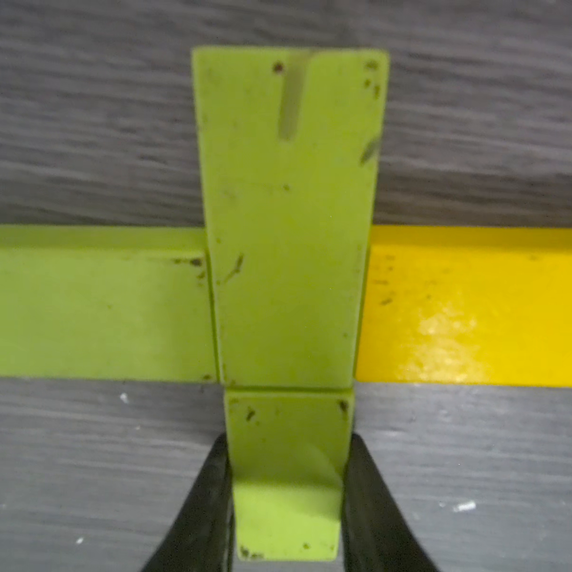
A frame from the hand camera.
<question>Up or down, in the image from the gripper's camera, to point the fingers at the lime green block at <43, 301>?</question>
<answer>Go up.</answer>
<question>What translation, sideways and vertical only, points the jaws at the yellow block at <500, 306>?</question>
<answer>Move 4.2cm right and 5.5cm up to align with the yellow block at <500, 306>.</answer>
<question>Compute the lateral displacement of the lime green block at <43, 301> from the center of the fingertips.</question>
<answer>4.8cm left or so.</answer>
